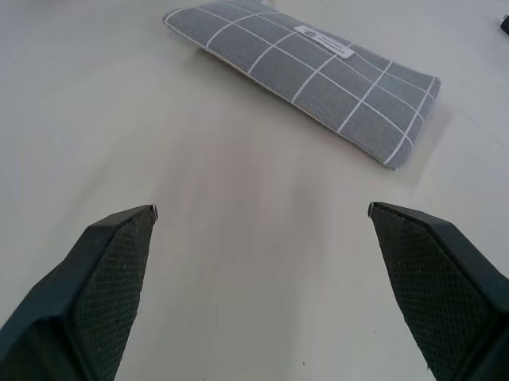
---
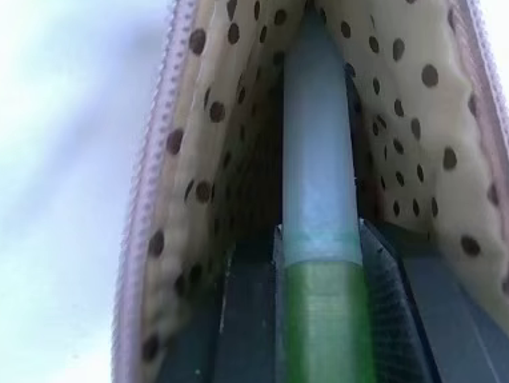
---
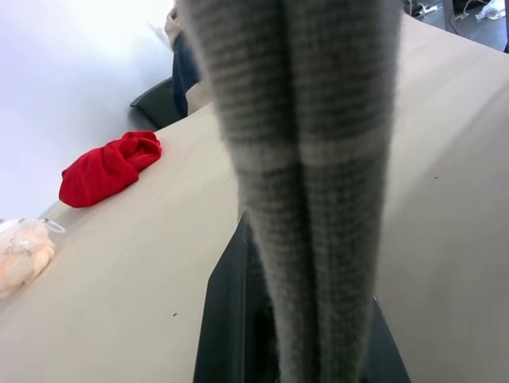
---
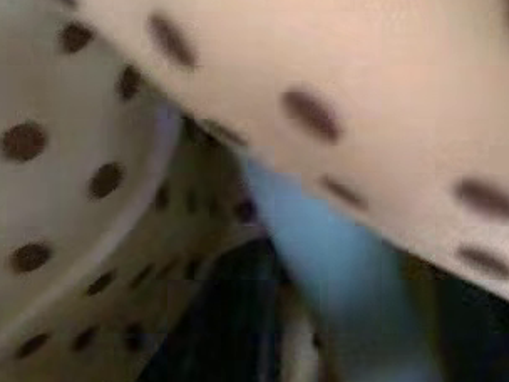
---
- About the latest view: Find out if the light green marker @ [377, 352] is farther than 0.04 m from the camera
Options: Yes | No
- Yes
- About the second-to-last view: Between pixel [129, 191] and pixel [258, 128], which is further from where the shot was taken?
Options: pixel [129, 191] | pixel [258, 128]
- pixel [129, 191]
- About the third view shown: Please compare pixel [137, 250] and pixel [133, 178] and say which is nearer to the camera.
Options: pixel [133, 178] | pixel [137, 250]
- pixel [137, 250]
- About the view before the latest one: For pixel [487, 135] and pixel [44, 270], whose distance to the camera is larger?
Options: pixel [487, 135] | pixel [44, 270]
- pixel [44, 270]
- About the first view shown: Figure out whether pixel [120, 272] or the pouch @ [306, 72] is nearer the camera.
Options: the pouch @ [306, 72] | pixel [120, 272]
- pixel [120, 272]
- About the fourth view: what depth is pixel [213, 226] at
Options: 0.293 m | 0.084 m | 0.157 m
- 0.084 m
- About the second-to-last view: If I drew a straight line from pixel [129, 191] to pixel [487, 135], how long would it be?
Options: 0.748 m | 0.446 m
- 0.446 m
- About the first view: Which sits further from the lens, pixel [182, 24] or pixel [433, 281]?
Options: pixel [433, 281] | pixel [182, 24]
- pixel [182, 24]
